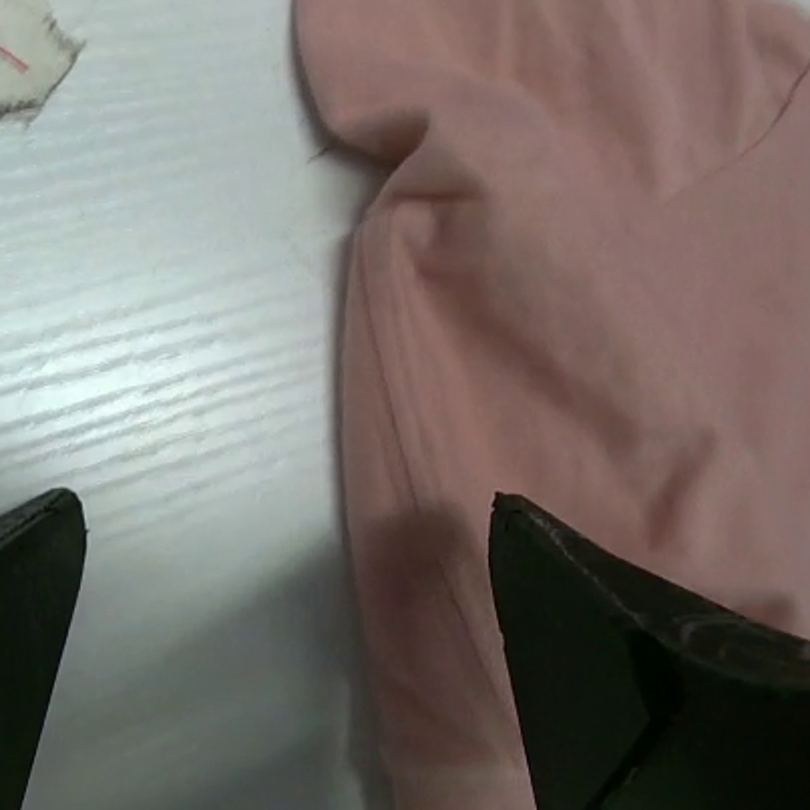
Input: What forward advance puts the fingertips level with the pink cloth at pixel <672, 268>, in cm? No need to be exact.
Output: Approx. 10 cm
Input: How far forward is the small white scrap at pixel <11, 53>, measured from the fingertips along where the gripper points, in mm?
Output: Approx. 75 mm
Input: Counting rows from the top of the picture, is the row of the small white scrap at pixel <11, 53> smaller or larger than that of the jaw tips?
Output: Smaller
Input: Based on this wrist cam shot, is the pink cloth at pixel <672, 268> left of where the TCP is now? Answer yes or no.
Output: No
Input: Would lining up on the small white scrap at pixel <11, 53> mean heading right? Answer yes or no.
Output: No
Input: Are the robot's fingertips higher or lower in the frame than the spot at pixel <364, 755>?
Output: Higher
